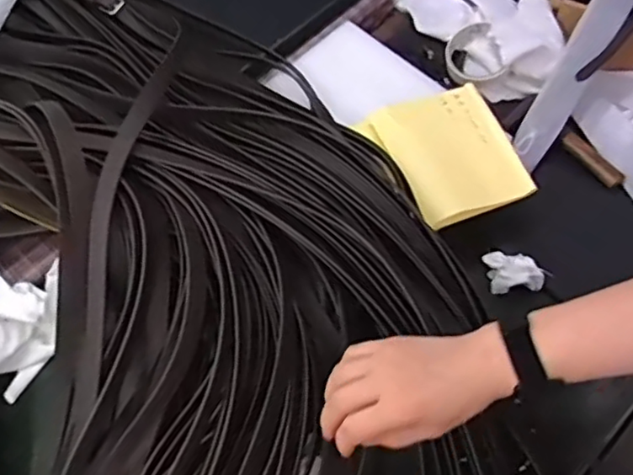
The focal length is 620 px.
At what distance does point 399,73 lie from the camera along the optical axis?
2.360 ft

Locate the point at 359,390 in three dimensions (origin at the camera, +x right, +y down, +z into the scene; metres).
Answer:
(0.031, 0.113, 0.458)

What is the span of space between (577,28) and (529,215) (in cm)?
21.9

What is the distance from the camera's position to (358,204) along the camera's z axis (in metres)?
0.604

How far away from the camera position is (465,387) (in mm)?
450

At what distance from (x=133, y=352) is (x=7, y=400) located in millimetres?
162

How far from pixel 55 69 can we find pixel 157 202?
26.2 centimetres

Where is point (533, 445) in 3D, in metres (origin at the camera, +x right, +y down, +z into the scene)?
(0.191, 0.183, 0.549)

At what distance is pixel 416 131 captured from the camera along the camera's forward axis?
66.3 centimetres

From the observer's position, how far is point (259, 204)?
581mm

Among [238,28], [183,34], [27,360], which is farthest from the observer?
[238,28]

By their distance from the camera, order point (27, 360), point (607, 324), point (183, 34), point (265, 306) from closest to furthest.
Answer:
point (607, 324) → point (265, 306) → point (27, 360) → point (183, 34)

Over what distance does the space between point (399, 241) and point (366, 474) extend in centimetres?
23.3

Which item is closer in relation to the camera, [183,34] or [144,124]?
[144,124]

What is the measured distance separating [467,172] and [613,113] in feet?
0.716

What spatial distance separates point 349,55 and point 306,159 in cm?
19.1

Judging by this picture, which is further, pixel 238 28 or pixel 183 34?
pixel 238 28

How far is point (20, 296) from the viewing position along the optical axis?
0.629m

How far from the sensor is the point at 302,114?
66.2 centimetres

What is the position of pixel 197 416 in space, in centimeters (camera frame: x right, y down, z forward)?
(-10.4, 15.6, 53.4)

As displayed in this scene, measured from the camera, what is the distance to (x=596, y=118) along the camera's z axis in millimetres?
729

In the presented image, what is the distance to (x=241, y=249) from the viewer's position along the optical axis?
579 mm

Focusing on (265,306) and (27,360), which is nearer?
(265,306)
